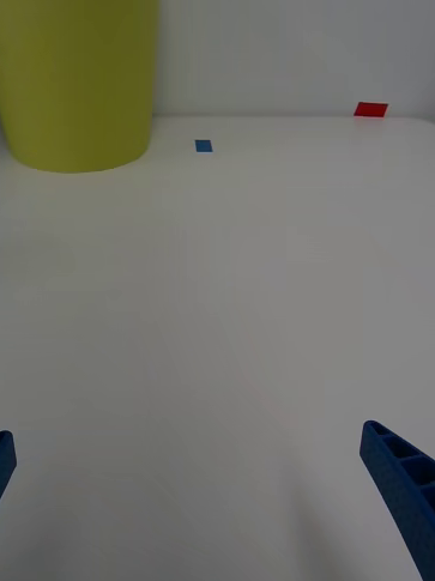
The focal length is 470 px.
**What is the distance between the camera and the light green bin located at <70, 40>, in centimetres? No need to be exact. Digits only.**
40

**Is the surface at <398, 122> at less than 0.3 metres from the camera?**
no

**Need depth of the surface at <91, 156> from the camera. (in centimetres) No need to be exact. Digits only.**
47

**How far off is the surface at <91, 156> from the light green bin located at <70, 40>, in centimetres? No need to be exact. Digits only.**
11

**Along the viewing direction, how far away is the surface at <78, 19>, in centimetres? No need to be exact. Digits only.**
39

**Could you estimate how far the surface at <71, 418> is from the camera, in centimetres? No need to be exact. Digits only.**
24

